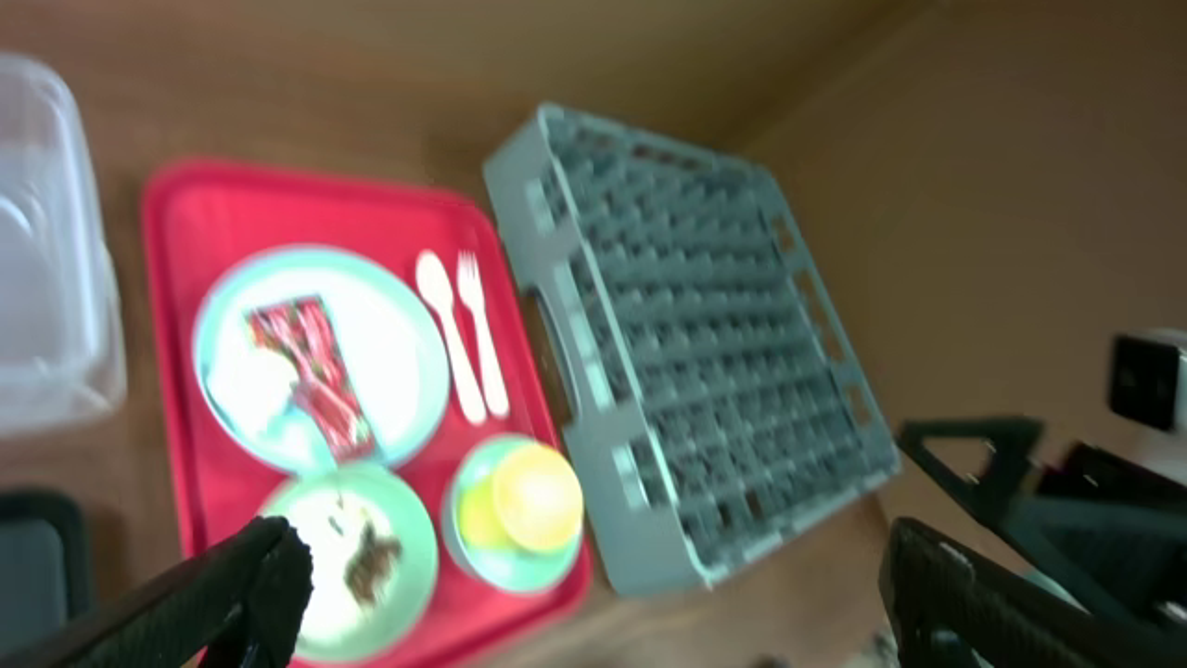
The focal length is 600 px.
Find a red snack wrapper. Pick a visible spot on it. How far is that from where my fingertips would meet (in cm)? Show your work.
Where the fingertips would meet: pixel (589, 548), depth ≈ 9.5 cm
Red snack wrapper: pixel (290, 325), depth ≈ 44.8 cm
Forward = object depth − fingertip depth = 44.8 − 9.5 = 35.3 cm
Right of the fingertips ≈ -22.7 cm
Down from the fingertips ≈ -4.1 cm
Total distance = √(forward² + right² + down²) = √(35.3² + (-22.7)² + (-4.1)²) = 42.2 cm
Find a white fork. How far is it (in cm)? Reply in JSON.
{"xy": [468, 262], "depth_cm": 58.9}
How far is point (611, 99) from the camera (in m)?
0.851
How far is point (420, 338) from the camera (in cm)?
51.9
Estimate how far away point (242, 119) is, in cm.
50.9
